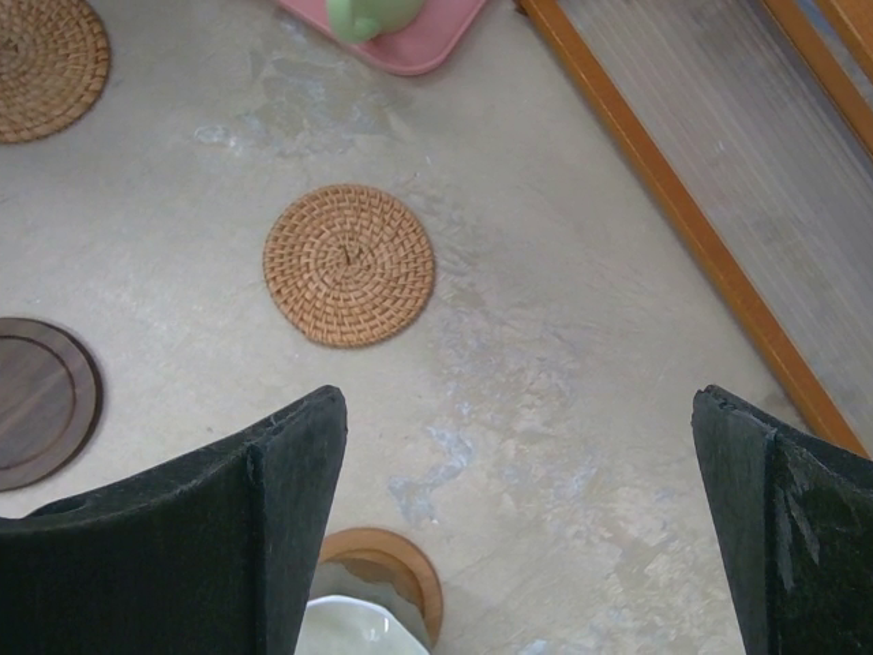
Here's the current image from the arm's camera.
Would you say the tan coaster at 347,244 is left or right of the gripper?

left

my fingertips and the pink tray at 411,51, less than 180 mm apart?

no

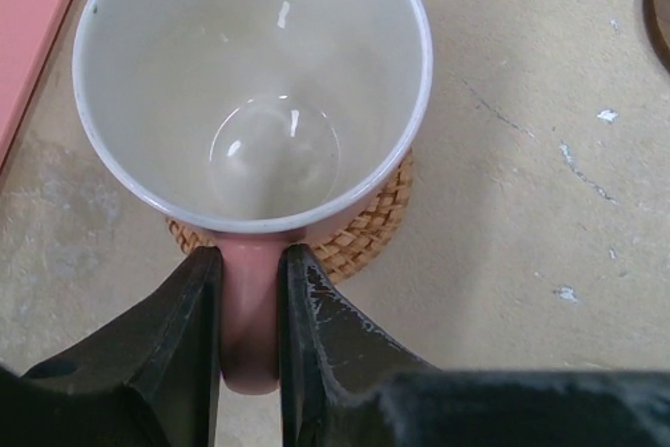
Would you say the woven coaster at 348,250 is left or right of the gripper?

right

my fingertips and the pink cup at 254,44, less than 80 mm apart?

yes

